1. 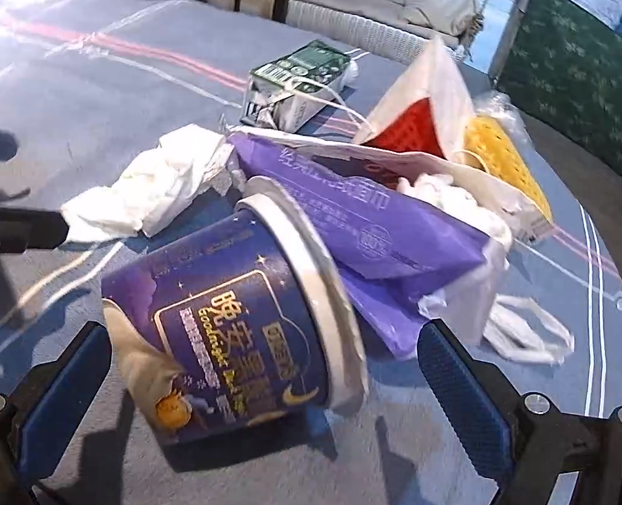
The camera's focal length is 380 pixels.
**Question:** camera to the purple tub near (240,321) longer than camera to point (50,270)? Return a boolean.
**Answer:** false

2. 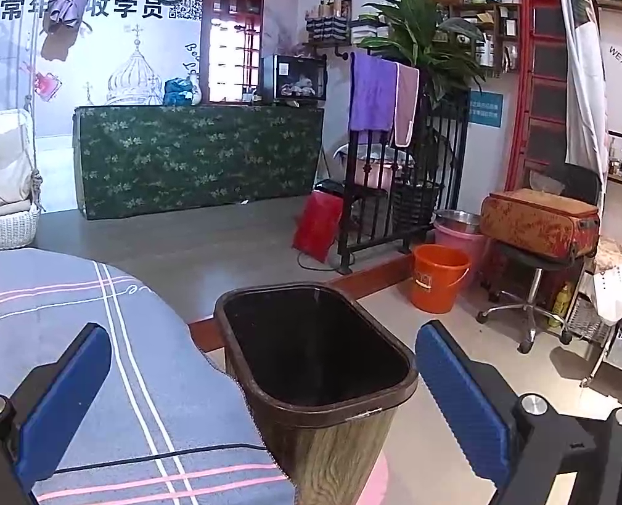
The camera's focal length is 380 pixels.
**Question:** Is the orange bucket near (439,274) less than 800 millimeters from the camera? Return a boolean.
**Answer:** false

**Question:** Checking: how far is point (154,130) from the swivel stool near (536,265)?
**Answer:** around 2218 millimeters

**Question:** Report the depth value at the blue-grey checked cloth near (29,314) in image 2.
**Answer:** around 368 millimeters

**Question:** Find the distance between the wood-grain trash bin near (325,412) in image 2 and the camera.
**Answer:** around 341 millimeters

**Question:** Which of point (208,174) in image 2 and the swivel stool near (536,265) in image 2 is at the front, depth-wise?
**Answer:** the swivel stool near (536,265) in image 2

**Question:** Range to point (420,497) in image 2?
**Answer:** around 809 millimeters

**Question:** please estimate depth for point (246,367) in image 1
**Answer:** around 101 millimeters

